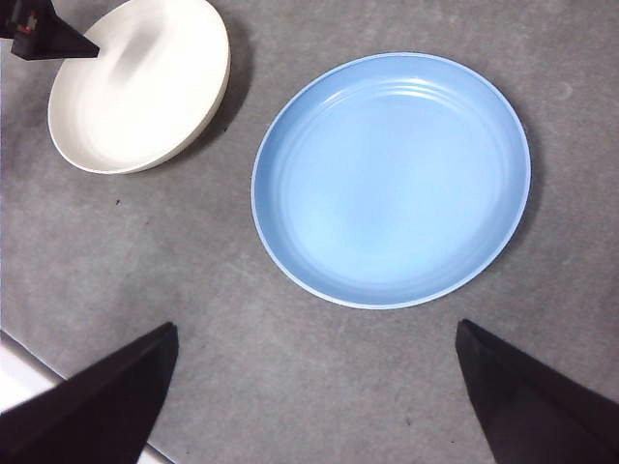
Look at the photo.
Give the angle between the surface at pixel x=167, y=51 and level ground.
~8 deg
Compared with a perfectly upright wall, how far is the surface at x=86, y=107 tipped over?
~68 deg
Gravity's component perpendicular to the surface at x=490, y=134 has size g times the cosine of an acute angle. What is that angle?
~36 deg
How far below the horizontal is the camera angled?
~65 deg
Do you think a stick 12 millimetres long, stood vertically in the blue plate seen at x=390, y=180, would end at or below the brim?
Yes
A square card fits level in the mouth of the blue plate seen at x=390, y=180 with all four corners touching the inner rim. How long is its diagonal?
~182 millimetres
